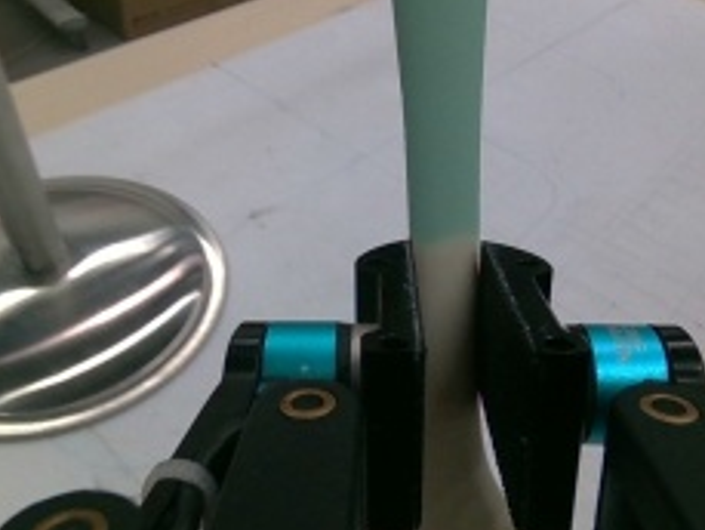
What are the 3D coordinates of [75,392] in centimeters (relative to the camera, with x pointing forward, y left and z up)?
(25.6, 10.4, -4.8)

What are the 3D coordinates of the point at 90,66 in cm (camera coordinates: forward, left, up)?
(42.7, 16.4, 12.5)

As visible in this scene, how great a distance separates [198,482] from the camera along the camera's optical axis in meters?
0.065

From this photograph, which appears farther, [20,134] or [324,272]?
[324,272]

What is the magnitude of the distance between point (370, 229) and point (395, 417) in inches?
10.43

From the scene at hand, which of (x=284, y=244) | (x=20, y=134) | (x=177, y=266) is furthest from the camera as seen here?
(x=284, y=244)

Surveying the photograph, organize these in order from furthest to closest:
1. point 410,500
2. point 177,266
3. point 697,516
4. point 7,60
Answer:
point 7,60 > point 177,266 > point 410,500 > point 697,516

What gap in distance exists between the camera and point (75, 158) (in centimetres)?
36.1

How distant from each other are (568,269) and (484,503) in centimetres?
25.4

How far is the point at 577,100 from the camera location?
17.42 inches

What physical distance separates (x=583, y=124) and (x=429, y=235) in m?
0.364

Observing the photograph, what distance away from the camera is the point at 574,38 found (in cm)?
50.8

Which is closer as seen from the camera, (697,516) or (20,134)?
(697,516)

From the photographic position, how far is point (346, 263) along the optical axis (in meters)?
0.321

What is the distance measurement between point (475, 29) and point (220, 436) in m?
0.061

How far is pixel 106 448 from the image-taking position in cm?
24.6

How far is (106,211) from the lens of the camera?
32.5 cm

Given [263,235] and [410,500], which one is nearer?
[410,500]

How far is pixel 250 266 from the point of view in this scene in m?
0.315

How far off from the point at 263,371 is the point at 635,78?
1.540 ft

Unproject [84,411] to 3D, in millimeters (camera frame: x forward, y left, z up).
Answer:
(253, 100, -55)

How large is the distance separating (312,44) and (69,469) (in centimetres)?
32.9

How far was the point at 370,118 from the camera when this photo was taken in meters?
0.408
